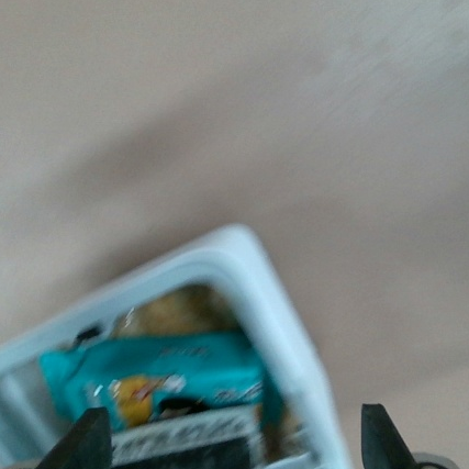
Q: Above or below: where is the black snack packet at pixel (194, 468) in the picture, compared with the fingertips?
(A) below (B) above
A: A
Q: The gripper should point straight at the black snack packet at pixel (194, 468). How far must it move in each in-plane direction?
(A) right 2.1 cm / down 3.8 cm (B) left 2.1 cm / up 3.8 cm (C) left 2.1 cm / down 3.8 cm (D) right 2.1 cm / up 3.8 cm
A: C
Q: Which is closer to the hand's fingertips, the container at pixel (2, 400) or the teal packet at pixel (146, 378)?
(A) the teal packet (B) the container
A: A
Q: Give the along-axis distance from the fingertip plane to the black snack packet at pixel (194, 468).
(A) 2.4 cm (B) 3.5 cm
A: A
